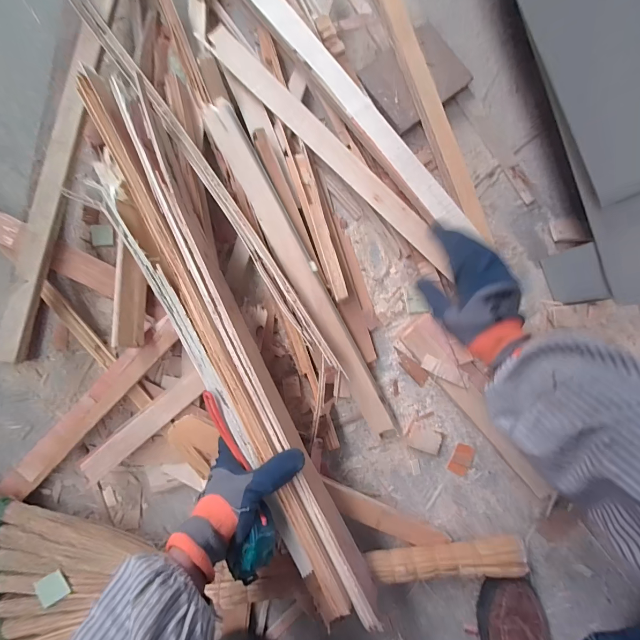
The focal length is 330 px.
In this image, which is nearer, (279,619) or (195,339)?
(195,339)

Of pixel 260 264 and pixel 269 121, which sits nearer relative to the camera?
pixel 260 264

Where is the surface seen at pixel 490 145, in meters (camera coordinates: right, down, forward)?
(0.278, -0.284, 0.546)

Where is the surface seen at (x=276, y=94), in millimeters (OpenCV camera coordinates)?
(-63, -324, 480)

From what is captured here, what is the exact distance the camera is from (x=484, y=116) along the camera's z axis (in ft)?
1.809

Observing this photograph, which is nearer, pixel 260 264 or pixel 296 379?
pixel 260 264

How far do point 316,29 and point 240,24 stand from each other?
13.0 centimetres

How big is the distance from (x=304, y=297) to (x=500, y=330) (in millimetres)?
232

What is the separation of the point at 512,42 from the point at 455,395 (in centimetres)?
60.6

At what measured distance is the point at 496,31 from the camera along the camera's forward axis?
0.571m

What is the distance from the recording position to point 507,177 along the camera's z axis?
0.543m

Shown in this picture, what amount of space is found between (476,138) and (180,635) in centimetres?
70.3

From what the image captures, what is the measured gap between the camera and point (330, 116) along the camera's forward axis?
488 millimetres

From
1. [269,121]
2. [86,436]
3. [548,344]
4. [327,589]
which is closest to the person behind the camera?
[548,344]

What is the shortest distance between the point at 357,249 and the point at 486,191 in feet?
0.789

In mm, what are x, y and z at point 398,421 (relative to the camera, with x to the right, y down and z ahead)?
(117, 151, 500)

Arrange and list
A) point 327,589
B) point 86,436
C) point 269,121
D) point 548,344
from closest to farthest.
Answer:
point 548,344 → point 327,589 → point 86,436 → point 269,121

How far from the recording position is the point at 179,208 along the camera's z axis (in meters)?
0.381

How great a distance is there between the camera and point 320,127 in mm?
475

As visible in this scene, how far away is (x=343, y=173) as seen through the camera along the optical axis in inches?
18.74

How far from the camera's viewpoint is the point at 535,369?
0.303 metres

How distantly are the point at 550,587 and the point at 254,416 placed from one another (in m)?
0.544

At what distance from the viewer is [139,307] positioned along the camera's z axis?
1.363ft
